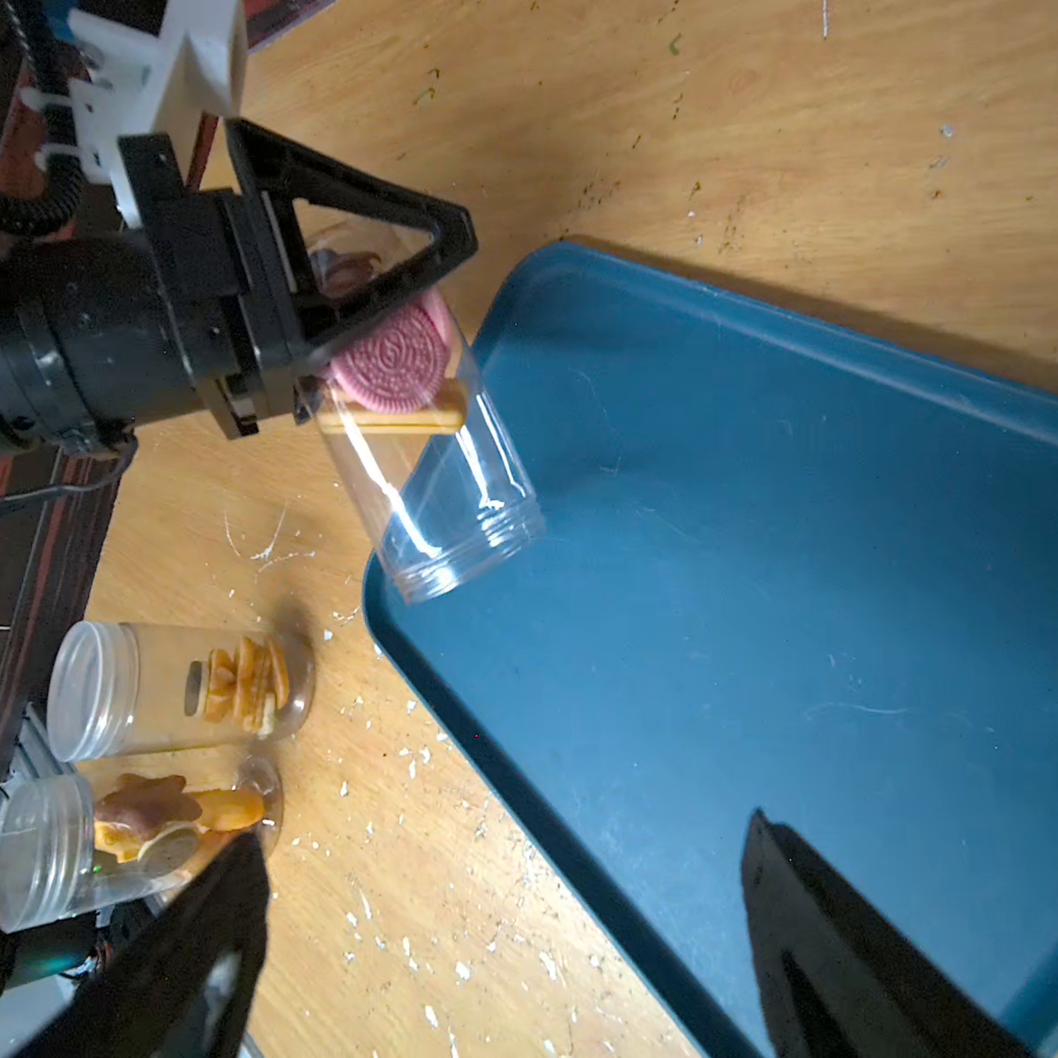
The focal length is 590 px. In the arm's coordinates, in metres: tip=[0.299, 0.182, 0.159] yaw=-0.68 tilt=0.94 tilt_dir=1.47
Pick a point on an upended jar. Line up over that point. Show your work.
Upended jar: at (155, 689)
Spot straight below the gripper: (754, 779)
Offset right in the picture ≈ -0.262 m
Offset up in the picture ≈ 0.028 m
Picture right, in the arm's axes = (cos(yaw), sin(yaw)) = (cos(-0.68), sin(-0.68)) = (0.778, -0.629)
Picture up, in the arm's axes = (-sin(yaw), cos(yaw)) = (0.629, 0.778)
Move = offset right · picture right + offset up · picture up = -0.262 · (0.778, -0.629) + 0.028 · (0.629, 0.778) = (-0.186, 0.187) m
Target = tip + move = (0.299, 0.182) + (-0.186, 0.187) = (0.113, 0.369) m
Length of the move = √((-0.186)² + 0.187²) = 0.264 m
Already lined up (within 0.02 m)? 0.264 ≥ 0.02, so no
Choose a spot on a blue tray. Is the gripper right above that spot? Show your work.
Blue tray: at (902, 604)
Spot straight below the gripper: (754, 779)
Offset right in the picture ≈ 0.052 m
Offset up in the picture ≈ 0.054 m
Picture right, in the arm's axes = (cos(yaw), sin(yaw)) = (cos(-0.68), sin(-0.68)) = (0.778, -0.629)
Picture up, in the arm's axes = (-sin(yaw), cos(yaw)) = (0.629, 0.778)
Move = offset right · picture right + offset up · picture up = 0.052 · (0.778, -0.629) + 0.054 · (0.629, 0.778) = (0.074, 0.009) m
Target = tip + move = (0.299, 0.182) + (0.074, 0.009) = (0.373, 0.191) m
Length of the move = √(0.074² + 0.009²) = 0.075 m
Lined up (within 0.02 m)? 0.075 ≥ 0.02, so no
